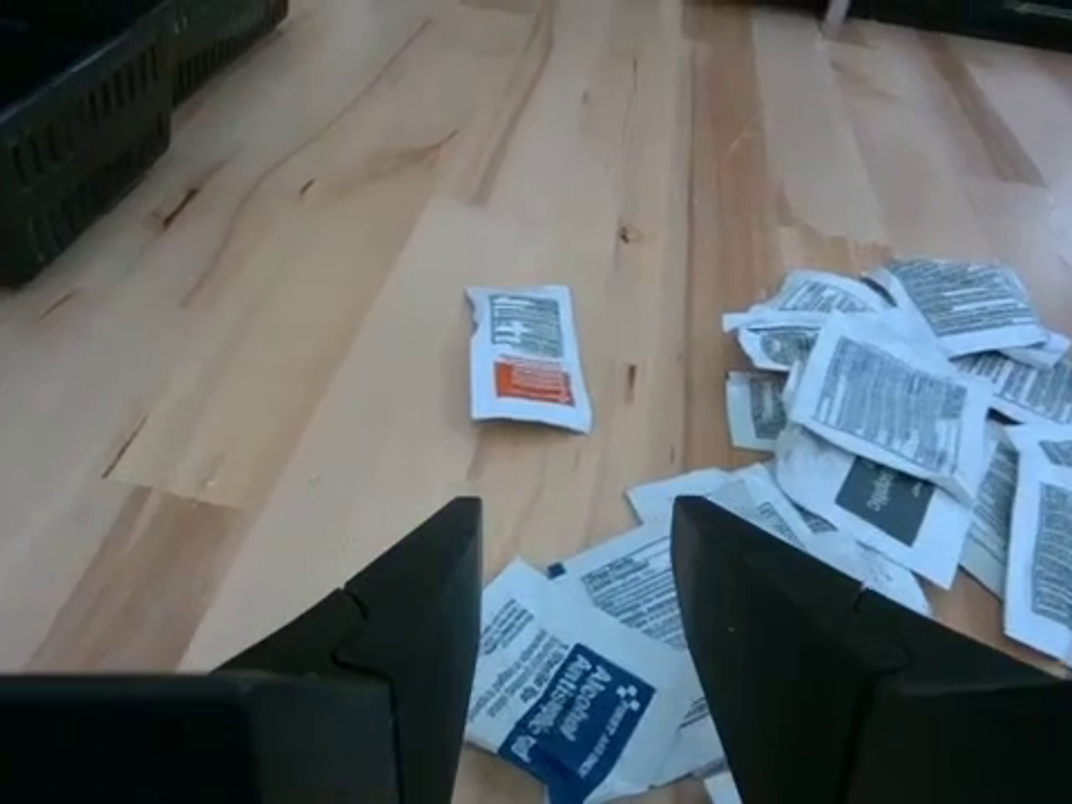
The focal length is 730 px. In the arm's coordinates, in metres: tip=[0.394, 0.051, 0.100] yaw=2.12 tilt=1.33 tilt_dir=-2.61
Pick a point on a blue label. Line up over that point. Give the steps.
Blue label: at (568, 738)
Going straight down, the gripper lands at: (558, 717)
Offset right in the image: about 0.002 m
Offset up in the image: about -0.004 m
Image right, in the arm's axes = (cos(yaw), sin(yaw)) = (cos(2.12), sin(2.12)) = (-0.522, 0.853)
Image up, in the arm's axes = (-sin(yaw), cos(yaw)) = (-0.853, -0.522)
Move = offset right * image right + offset up * image up = 0.002 * (-0.522, 0.853) + (-0.004) * (-0.853, -0.522) = (0.002, 0.004) m
New position = tip + move = (0.394, 0.051) + (0.002, 0.004) = (0.396, 0.055) m
Length of the move = sqrt(0.002^2 + 0.004^2) = 0.004 m
Lined up before moving (within 0.02 m)? 0.004 < 0.02, so yes
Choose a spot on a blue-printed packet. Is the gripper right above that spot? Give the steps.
Blue-printed packet: at (584, 688)
Going straight down, the gripper lands at: (558, 717)
Offset right in the image: about 0.005 m
Offset up in the image: about 0.005 m
Image right, in the arm's axes = (cos(yaw), sin(yaw)) = (cos(2.12), sin(2.12)) = (-0.522, 0.853)
Image up, in the arm's axes = (-sin(yaw), cos(yaw)) = (-0.853, -0.522)
Move = offset right * image right + offset up * image up = 0.005 * (-0.522, 0.853) + 0.005 * (-0.853, -0.522) = (-0.007, 0.002) m
New position = tip + move = (0.394, 0.051) + (-0.007, 0.002) = (0.387, 0.053) m
Length of the move = sqrt((-0.007)^2 + 0.002^2) = 0.007 m
Lined up (within 0.02 m)? 0.007 < 0.02, so yes
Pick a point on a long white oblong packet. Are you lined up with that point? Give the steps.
Long white oblong packet: at (528, 378)
Going straight down, the gripper lands at: (558, 717)
Offset right in the image: about -0.005 m
Offset up in the image: about 0.092 m
Image right, in the arm's axes = (cos(yaw), sin(yaw)) = (cos(2.12), sin(2.12)) = (-0.522, 0.853)
Image up, in the arm's axes = (-sin(yaw), cos(yaw)) = (-0.853, -0.522)
Move = offset right * image right + offset up * image up = -0.005 * (-0.522, 0.853) + 0.092 * (-0.853, -0.522) = (-0.076, -0.052) m
New position = tip + move = (0.394, 0.051) + (-0.076, -0.052) = (0.318, -0.001) m
Length of the move = sqrt((-0.076)^2 + (-0.052)^2) = 0.092 m
Lined up (within 0.02 m)? 0.092 >= 0.02, so no
